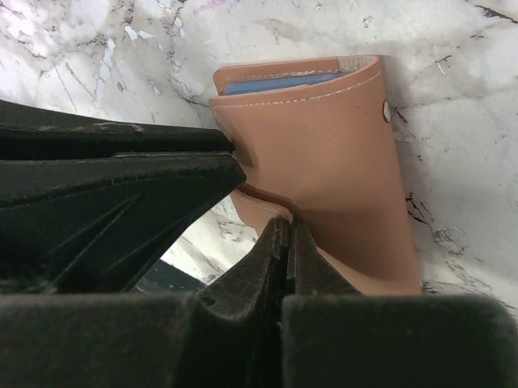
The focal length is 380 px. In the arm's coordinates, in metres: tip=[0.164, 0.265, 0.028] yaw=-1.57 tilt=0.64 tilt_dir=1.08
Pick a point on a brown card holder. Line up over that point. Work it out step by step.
Brown card holder: at (309, 132)
Going straight down, the gripper lands at: (319, 201)
Offset right in the image ≈ 0.010 m, ignoring height (the point only appears left of the landing spot because of the viewpoint)
Offset up in the image ≈ 0.045 m
Image right, in the arm's axes = (cos(yaw), sin(yaw)) = (cos(-1.57), sin(-1.57)) = (0.001, -1.000)
Image up, in the arm's axes = (-sin(yaw), cos(yaw)) = (1.000, 0.001)
Move = offset right × image right + offset up × image up = 0.010 × (0.001, -1.000) + 0.045 × (1.000, 0.001) = (0.045, -0.010) m
New position = tip + move = (0.164, 0.265) + (0.045, -0.010) = (0.209, 0.255) m
Distance to move = √(0.045² + (-0.010)²) = 0.046 m
Already lined up (within 0.02 m)? 0.046 ≥ 0.02, so no
